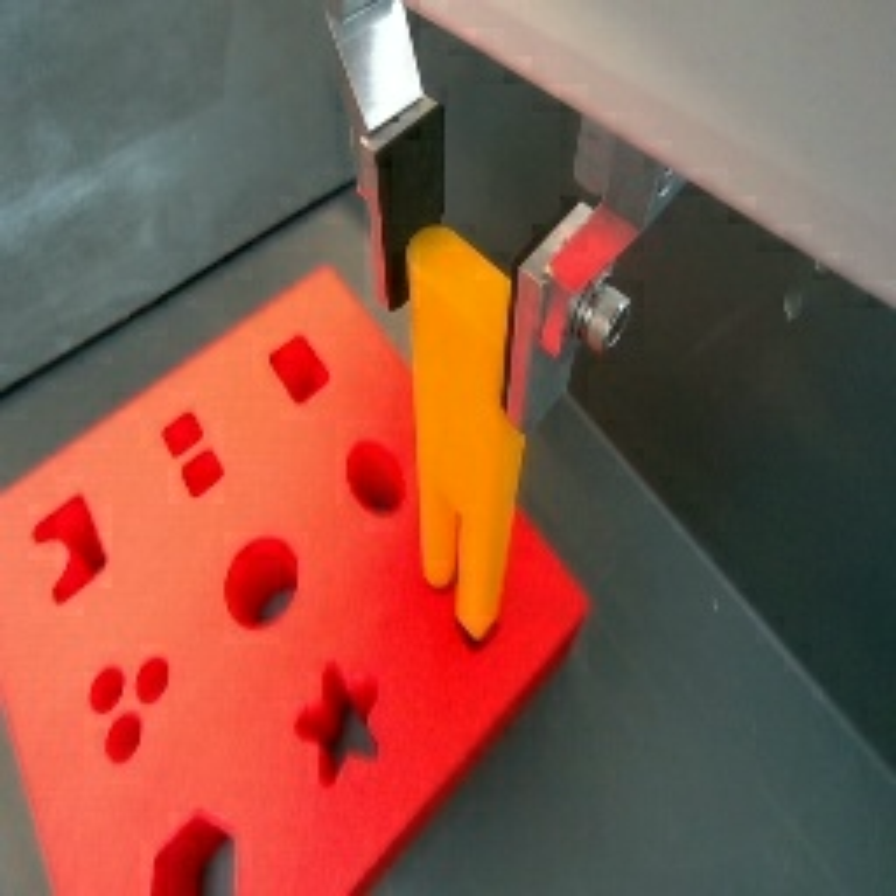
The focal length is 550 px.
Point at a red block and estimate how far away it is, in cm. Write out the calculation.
Location: (194, 621)
Opposite edges: (89, 435), (396, 844)
Size in the image = √((396 - 89)² + (844 - 435)²) = 511 px
Actual size ≈ 22.9 cm
Distance = focal length × actual size / size in the image = 550 × 22.9 / 511 = 24.6 cm
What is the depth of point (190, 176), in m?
0.405
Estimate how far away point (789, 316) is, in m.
0.253
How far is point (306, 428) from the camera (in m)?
0.301
